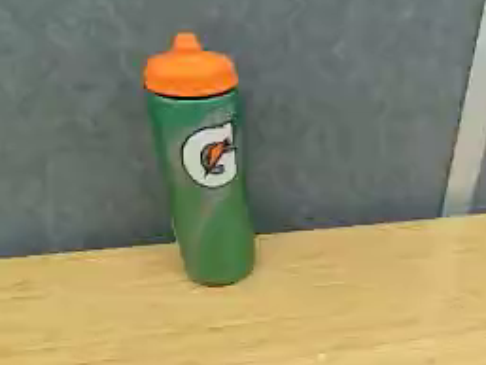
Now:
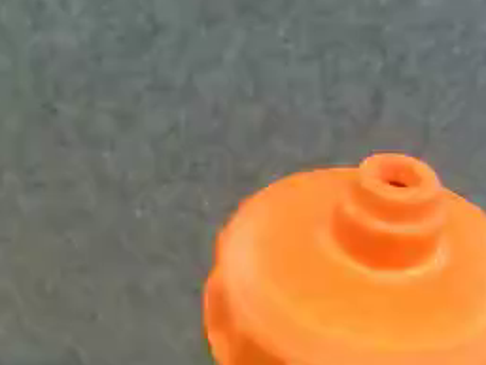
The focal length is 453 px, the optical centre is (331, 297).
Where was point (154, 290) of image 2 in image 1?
[91, 122]
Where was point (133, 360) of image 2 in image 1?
[93, 208]
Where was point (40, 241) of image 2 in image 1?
out of view
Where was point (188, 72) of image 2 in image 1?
out of view
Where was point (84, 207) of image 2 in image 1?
[5, 42]
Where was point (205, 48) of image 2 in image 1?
out of view
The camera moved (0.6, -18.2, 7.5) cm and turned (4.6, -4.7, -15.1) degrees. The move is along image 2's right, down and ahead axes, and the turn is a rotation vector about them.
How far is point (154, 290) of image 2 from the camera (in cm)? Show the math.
In image 1: (91, 122)
Lens distortion: small
With the camera's turn undone = (91, 122) rotated by (-4.6, 4.7, 15.1) degrees = (188, 120)
Shift in y = 120 - 290 = -170 px
Pixels from centre = 120 - 297 = -177 px
Depth = (focal length * move down - pixels from centre * move ahead) / shift = (453 * (-18.2) - (-177) * 7.5) / (-170) = (-8244.6 - (-1327.5)) / (-170) = -6917.1 / (-170) = 40.7 cm
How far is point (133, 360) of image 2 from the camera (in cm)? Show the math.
In image 1: (93, 208)
Lens distortion: small
With the camera's turn undone = (93, 208) rotated by (-4.6, 4.7, 15.1) degrees = (166, 197)
Shift in y = 197 - 360 = -163 px
Pixels from centre = 197 - 297 = -100 px
Depth = (focal length * move down - pixels from centre * move ahead) / shift = (453 * (-18.2) - (-100) * 7.5) / (-163) = (-8244.6 - (-750)) / (-163) = -7494.6 / (-163) = 46.0 cm
